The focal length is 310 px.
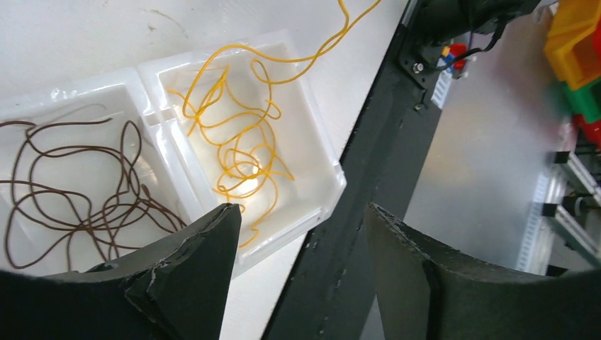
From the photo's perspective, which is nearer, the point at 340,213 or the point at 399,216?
the point at 340,213

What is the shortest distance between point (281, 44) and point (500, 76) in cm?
50.9

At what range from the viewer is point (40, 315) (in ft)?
0.136

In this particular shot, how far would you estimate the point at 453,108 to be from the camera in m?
0.487

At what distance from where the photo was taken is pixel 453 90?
486mm

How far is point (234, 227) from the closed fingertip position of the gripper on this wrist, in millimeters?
34

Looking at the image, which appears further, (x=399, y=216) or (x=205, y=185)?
(x=399, y=216)

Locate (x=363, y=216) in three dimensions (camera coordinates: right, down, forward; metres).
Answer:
(0.073, 0.053, 0.389)

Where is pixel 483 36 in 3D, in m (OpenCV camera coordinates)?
(0.299, -0.233, 0.502)

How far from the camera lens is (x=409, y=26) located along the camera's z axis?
427mm

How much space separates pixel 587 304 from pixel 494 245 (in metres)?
0.612

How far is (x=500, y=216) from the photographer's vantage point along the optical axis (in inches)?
22.12

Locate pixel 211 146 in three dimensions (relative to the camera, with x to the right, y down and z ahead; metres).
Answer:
(-0.089, -0.026, 0.287)

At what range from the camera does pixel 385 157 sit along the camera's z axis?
408 mm

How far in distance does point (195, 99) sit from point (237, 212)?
0.176 m

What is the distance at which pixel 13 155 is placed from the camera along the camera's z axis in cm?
21.5

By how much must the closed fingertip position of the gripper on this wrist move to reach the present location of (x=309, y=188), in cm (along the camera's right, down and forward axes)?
(0.5, -0.4, 17.0)

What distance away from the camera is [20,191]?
0.214 metres

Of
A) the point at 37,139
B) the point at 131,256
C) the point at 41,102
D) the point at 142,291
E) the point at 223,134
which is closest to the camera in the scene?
the point at 142,291

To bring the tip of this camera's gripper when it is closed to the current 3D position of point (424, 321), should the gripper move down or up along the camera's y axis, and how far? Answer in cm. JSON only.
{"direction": "down", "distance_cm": 1.8}

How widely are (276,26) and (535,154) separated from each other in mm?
613

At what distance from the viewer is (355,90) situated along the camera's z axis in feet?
1.246

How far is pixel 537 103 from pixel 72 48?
79.0cm

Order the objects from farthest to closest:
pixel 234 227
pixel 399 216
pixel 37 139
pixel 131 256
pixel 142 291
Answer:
pixel 399 216 > pixel 37 139 > pixel 234 227 > pixel 131 256 > pixel 142 291

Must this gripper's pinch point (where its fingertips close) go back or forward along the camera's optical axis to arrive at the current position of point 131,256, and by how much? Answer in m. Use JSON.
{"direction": "back", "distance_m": 0.068}

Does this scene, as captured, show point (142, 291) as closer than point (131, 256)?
Yes

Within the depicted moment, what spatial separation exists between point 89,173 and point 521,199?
2.318 ft
